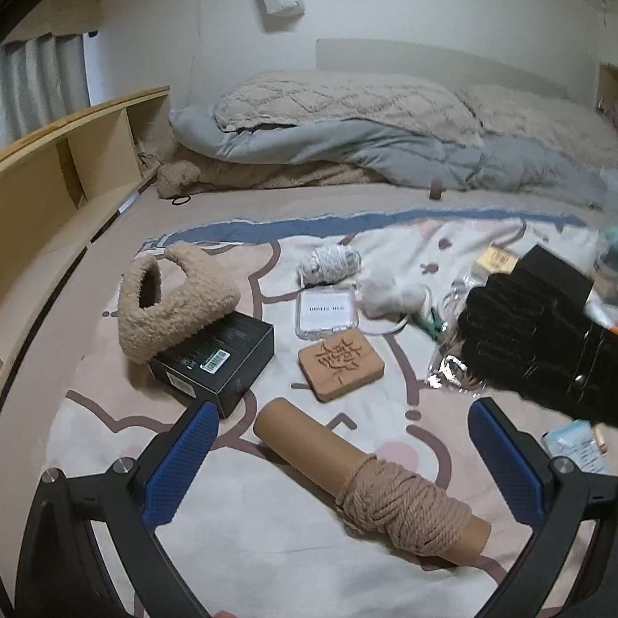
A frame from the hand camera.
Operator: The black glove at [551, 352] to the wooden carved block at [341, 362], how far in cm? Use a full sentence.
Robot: The actual distance between the black glove and the wooden carved block is close to 22.6cm.
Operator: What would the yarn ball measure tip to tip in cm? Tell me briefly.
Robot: At its longest, the yarn ball measures roughly 8.5cm.
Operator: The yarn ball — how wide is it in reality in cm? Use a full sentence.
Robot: To grasp the yarn ball, the gripper must open about 5.2cm.
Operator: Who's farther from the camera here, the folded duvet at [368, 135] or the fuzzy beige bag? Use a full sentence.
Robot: Between the folded duvet and the fuzzy beige bag, the one lying at greater depth is the folded duvet.
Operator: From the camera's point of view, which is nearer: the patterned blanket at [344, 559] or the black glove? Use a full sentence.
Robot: Between the patterned blanket and the black glove, the one more in the foreground is the patterned blanket.
